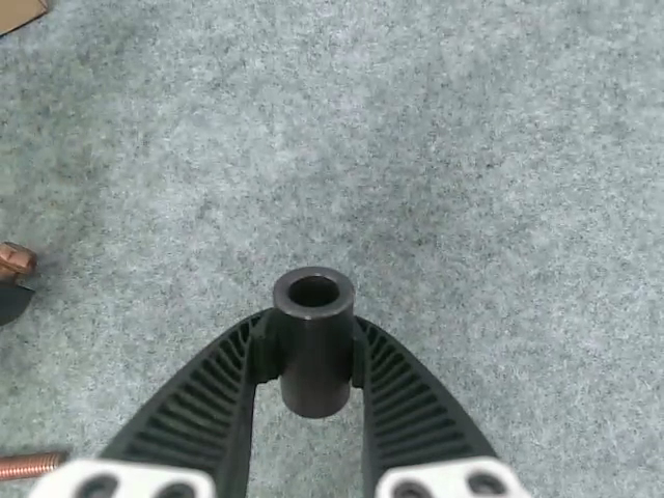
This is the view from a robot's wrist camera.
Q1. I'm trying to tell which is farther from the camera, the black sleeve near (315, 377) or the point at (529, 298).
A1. Given the black sleeve near (315, 377) and the point at (529, 298), the farther one from the lens is the point at (529, 298).

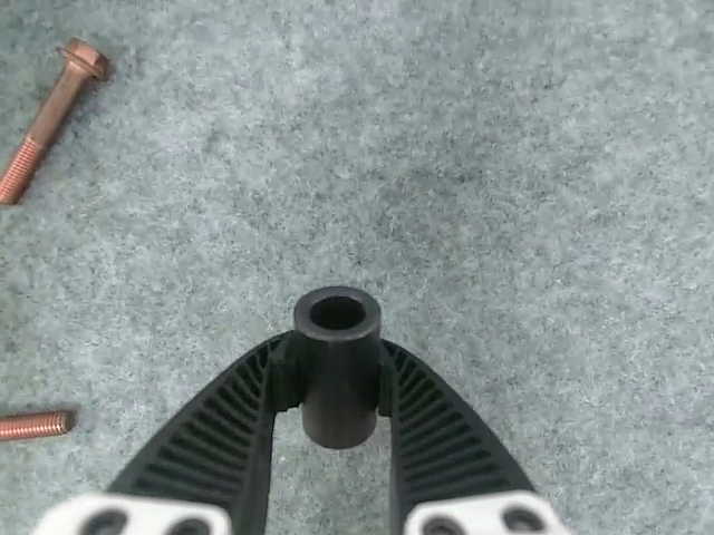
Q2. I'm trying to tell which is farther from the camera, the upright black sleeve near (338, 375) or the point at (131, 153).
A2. Given the upright black sleeve near (338, 375) and the point at (131, 153), the farther one from the lens is the point at (131, 153).

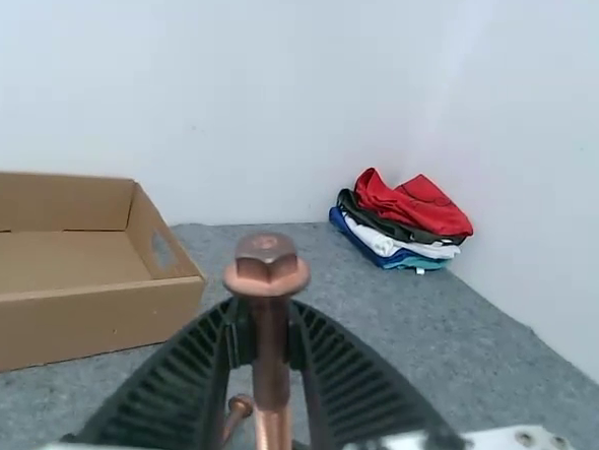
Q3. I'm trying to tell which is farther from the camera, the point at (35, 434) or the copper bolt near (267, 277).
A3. Given the point at (35, 434) and the copper bolt near (267, 277), the farther one from the lens is the point at (35, 434).

